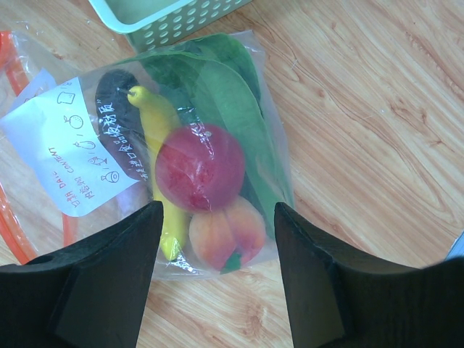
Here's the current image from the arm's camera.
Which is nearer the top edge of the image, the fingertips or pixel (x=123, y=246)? The fingertips are nearer the top of the image than pixel (x=123, y=246).
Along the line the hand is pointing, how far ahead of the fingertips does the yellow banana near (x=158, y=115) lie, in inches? Around 4 in forward.
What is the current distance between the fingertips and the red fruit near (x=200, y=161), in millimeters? Something like 72 mm.
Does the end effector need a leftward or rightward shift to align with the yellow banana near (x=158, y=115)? My answer: left.
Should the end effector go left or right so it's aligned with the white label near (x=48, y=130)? Left, judging by the image.
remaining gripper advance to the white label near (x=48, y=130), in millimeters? 56 mm from the fingertips.
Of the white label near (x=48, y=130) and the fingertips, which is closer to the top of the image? The white label near (x=48, y=130) is closer to the top edge than the fingertips.
